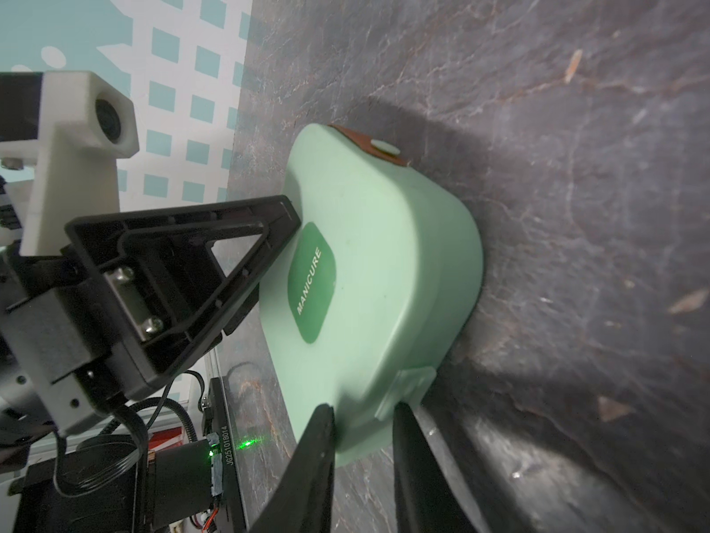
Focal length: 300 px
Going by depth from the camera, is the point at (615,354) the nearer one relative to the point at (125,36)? Yes.
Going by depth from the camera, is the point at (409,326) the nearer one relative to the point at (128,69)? Yes.
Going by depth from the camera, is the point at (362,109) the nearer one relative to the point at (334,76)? Yes.
